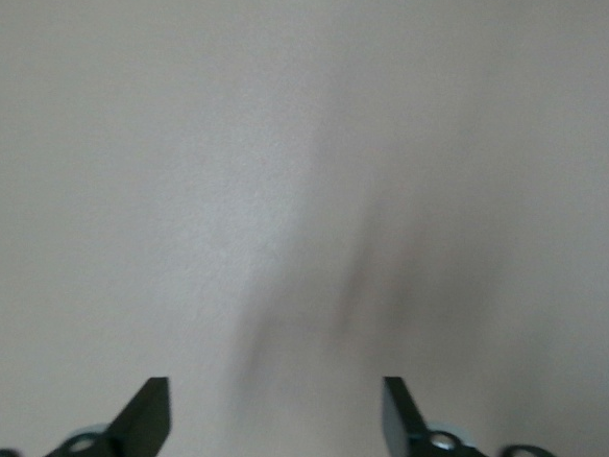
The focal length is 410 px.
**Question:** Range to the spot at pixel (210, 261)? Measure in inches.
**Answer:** 9.3 in

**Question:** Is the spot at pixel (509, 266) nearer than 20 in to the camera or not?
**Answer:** yes

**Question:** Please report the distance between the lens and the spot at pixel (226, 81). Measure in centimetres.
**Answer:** 23.5 cm

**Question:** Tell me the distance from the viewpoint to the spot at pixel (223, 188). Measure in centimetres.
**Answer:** 23.5 cm

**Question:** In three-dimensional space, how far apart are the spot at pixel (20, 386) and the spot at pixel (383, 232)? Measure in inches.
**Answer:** 9.2 in

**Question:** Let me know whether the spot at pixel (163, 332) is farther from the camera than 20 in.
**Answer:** no

